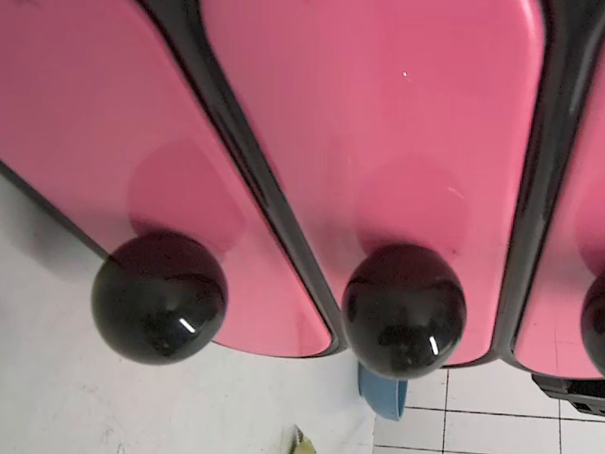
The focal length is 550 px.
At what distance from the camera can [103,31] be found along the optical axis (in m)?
0.08

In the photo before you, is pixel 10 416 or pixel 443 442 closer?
pixel 10 416

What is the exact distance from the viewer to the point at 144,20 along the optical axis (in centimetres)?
7.6

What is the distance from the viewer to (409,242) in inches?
4.41

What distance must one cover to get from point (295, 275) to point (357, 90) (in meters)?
0.07

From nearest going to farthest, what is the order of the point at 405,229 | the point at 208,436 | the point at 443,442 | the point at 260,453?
the point at 405,229
the point at 208,436
the point at 260,453
the point at 443,442

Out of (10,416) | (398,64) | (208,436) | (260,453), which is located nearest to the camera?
(398,64)

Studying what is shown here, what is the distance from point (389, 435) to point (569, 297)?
2.357ft

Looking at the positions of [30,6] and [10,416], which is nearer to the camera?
[30,6]

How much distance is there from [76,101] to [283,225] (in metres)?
0.04

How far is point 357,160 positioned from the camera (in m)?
0.09

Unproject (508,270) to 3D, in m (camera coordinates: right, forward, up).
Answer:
(0.045, 0.113, -0.009)

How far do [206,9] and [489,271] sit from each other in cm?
7.7

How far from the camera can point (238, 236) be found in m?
0.12

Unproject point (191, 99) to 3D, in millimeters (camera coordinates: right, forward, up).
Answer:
(-15, 88, 18)

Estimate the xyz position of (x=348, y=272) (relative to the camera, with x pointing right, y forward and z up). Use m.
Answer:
(0.012, 0.128, -0.010)

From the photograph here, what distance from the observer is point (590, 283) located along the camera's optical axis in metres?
0.11

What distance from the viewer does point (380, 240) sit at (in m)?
0.11

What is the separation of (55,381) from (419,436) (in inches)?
27.49

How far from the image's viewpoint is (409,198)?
9.8 centimetres

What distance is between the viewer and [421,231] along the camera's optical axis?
10.8cm
